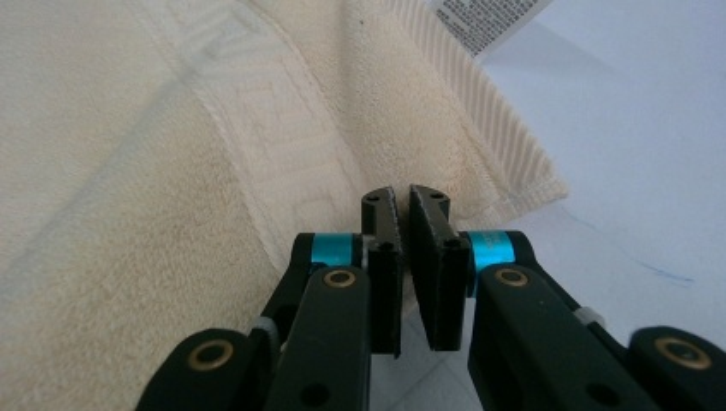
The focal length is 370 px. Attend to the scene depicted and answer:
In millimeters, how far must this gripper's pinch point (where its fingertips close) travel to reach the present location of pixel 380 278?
38

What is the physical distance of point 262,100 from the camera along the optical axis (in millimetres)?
150

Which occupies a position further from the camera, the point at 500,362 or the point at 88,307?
the point at 88,307

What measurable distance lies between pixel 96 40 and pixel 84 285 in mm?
142

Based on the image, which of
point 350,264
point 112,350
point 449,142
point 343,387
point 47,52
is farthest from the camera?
point 47,52

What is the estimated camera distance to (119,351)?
0.332 feet

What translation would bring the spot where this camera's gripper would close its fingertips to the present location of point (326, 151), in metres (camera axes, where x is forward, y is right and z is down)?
(0.023, -0.022, -0.026)

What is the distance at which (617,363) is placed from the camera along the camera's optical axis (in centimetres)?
4.8

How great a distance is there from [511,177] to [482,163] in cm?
1.0

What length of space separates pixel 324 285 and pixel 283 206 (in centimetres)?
6.3

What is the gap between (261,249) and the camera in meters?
0.12

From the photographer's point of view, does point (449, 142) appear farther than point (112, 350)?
Yes

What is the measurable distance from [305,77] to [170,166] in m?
0.06

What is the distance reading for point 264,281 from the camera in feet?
0.37

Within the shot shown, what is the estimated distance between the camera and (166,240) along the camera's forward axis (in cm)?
11.9

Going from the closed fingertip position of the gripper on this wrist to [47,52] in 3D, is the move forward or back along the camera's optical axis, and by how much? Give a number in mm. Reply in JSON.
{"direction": "forward", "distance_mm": 70}

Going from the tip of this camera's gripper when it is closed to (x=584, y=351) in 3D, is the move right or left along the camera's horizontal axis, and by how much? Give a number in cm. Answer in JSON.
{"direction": "right", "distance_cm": 2.1}

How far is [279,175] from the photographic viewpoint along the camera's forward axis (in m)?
0.13

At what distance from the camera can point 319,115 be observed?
5.70 inches

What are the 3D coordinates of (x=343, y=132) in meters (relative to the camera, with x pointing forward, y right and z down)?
(0.139, -0.007, -0.027)

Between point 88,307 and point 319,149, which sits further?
point 319,149

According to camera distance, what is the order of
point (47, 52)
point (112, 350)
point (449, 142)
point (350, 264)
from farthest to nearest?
point (47, 52) > point (449, 142) > point (112, 350) > point (350, 264)

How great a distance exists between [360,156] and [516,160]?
5.2cm

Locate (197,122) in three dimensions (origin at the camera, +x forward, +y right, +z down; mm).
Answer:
(145, -64, -32)

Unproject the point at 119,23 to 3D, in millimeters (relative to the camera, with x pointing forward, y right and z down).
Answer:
(190, -125, -94)

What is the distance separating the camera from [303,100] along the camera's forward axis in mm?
150

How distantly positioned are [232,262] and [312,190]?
35mm
